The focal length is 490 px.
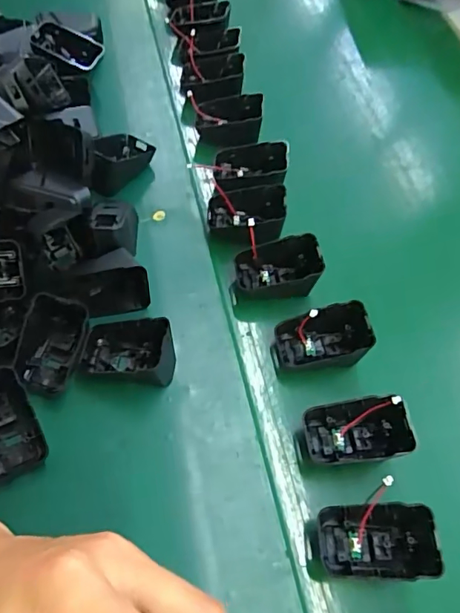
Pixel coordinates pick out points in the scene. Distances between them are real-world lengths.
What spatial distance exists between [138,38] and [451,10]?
1.420ft

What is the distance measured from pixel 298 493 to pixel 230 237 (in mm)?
221

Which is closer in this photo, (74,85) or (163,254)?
(163,254)

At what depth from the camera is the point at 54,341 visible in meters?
0.36

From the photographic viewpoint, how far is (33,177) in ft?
1.33

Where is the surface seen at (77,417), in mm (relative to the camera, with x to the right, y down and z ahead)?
(-110, 81, 331)

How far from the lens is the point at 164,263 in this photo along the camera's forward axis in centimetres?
43.2

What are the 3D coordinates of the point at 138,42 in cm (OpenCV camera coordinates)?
(-11.4, -30.5, 61.3)

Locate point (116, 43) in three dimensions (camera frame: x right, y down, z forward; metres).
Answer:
(-0.140, -0.306, 0.613)

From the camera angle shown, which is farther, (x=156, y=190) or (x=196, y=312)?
(x=156, y=190)

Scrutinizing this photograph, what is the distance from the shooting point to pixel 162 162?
1.634 feet

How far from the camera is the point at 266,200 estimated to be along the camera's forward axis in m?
0.44

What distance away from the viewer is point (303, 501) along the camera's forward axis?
0.33 meters

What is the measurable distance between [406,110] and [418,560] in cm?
58.1

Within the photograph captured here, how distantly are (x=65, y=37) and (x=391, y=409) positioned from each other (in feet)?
1.60

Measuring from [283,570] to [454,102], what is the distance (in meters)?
0.60

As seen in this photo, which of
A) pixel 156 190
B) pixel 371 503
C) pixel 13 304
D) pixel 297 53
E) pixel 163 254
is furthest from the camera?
pixel 297 53

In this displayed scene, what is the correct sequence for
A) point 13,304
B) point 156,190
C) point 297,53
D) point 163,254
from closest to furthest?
point 13,304
point 163,254
point 156,190
point 297,53

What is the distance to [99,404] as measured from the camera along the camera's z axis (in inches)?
13.37

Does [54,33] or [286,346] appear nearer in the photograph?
[286,346]

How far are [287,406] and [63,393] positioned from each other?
6.65 inches

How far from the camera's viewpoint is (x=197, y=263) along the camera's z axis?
1.404 feet

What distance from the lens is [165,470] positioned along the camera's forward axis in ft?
1.05
